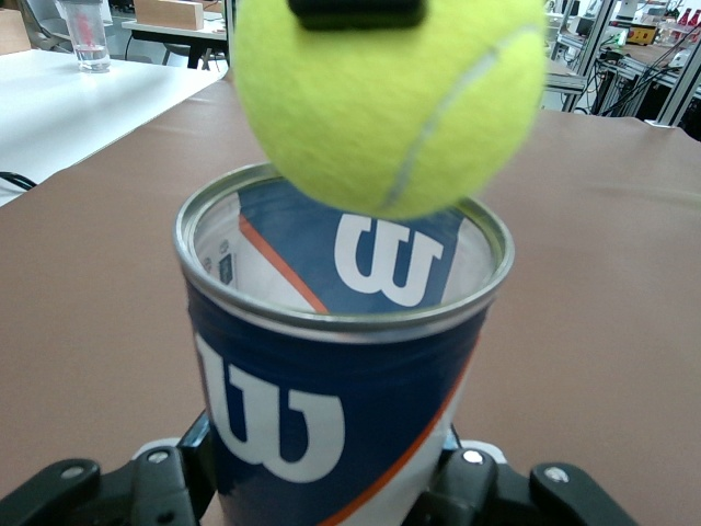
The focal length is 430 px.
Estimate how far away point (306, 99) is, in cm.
8.0
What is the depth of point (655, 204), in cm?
65.4
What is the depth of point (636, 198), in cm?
66.3
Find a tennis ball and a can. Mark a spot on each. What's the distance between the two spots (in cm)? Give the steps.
Tennis ball: at (388, 123), depth ≈ 7.8 cm
Can: at (336, 318), depth ≈ 7.6 cm
Gap in the image plane ≈ 3.7 cm
Depth gap = 7.8 - 7.6 = 0.2 cm
Distance = sqrt(gap in the image plane^2 + depth gap^2) = sqrt(3.7^2 + 0.2^2) = 3.7 cm
